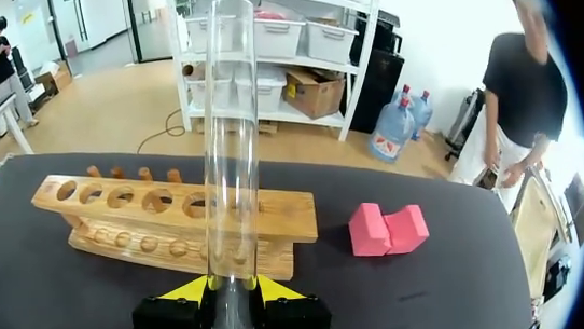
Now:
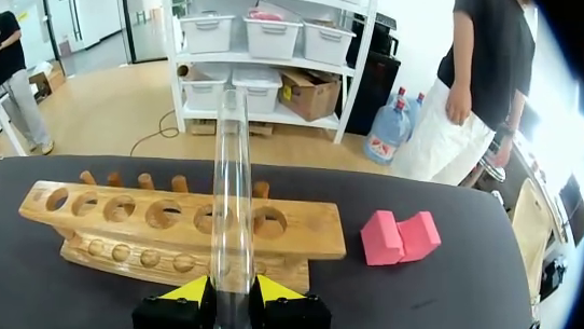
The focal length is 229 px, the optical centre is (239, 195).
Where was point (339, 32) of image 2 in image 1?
[342, 31]
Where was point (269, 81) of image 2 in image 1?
[274, 80]
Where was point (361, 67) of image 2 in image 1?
[364, 65]
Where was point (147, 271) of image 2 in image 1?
[146, 255]
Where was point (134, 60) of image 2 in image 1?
[140, 60]
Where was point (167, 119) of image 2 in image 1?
[173, 117]
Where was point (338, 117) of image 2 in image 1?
[343, 114]
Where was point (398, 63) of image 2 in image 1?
[402, 60]
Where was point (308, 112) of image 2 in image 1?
[312, 110]
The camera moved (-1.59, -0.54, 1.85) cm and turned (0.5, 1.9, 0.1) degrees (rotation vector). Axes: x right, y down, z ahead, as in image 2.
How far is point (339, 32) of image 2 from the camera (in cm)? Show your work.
Match in image 1: (342, 31)
Lens distortion: too large to triangulate
Depth by eye ≈ 90.2 cm
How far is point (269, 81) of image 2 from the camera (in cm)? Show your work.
Match in image 1: (274, 80)
Lens distortion: too large to triangulate
Depth by eye ≈ 128.6 cm
